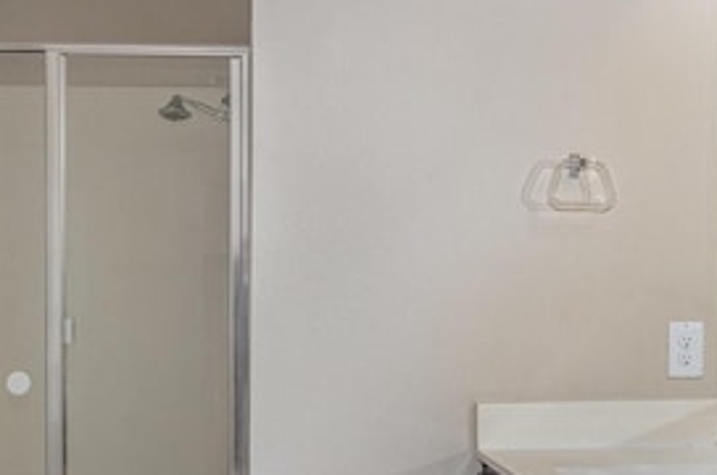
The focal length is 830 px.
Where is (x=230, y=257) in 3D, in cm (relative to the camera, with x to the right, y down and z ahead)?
(-48, 8, 308)

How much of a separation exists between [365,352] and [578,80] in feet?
2.39

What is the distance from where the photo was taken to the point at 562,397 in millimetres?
1784

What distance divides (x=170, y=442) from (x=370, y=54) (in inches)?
73.9

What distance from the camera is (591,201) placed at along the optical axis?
72.1 inches

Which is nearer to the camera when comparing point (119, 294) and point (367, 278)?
point (367, 278)

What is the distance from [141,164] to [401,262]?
1.69 m

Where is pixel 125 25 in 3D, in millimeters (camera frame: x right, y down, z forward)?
(-1053, -937, 3765)

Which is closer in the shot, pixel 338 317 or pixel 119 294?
pixel 338 317

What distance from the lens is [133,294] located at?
310 cm

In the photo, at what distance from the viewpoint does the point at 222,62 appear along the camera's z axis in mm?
3079

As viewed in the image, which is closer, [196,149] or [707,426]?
[707,426]

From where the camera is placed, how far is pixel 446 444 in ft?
5.71

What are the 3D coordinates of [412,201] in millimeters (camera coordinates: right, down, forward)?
(107, -69, 1781)

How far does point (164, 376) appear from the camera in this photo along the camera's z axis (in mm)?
3101

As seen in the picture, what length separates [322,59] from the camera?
70.0 inches

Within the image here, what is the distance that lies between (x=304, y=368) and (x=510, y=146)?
2.09 ft

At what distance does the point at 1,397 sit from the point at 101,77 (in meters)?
1.27

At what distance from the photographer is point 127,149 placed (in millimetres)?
3142

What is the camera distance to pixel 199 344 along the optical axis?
3.12 meters

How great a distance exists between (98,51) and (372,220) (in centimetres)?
172
